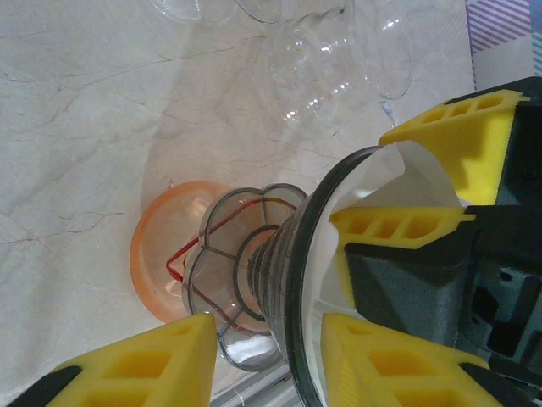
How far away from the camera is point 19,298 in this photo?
18.1 centimetres

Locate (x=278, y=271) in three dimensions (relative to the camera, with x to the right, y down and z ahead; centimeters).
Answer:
(0.4, 2.2, 10.8)

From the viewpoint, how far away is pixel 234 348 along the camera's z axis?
6.19 inches

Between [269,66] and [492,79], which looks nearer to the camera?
[269,66]

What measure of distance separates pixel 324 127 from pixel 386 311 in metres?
0.26

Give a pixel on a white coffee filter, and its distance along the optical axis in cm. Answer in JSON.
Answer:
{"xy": [404, 180], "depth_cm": 12.3}

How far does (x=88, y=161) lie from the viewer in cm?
20.4

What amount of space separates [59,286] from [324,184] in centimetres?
17.4

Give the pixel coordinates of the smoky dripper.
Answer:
(272, 255)

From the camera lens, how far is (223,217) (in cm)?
15.7

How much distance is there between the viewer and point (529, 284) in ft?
0.26

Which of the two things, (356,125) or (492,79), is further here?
(492,79)

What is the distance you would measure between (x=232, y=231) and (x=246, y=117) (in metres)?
0.15

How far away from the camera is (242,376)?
0.27 meters

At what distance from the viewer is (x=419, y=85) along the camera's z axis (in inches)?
18.28

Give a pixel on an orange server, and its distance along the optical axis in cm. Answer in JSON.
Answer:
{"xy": [157, 255], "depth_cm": 22.7}

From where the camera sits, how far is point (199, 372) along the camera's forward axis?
72 mm

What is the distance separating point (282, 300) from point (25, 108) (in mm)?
185

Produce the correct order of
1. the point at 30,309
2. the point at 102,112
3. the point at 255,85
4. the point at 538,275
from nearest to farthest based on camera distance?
the point at 538,275 < the point at 30,309 < the point at 102,112 < the point at 255,85

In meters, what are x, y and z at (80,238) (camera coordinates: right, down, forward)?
(-0.113, 0.021, 0.201)
